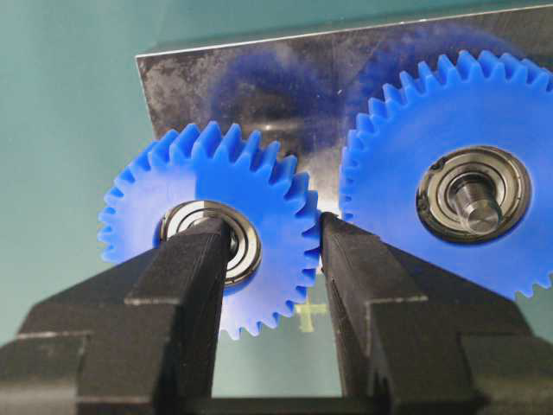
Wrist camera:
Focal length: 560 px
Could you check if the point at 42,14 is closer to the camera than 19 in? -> yep
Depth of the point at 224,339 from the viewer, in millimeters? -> Estimated at 265 mm.
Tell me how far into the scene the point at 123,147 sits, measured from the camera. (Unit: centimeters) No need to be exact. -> I'd estimate 22 cm.
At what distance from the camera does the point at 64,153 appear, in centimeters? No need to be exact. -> I'd estimate 23 cm.
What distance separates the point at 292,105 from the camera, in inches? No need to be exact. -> Looks like 7 in.
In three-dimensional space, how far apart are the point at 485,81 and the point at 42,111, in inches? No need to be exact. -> 6 in
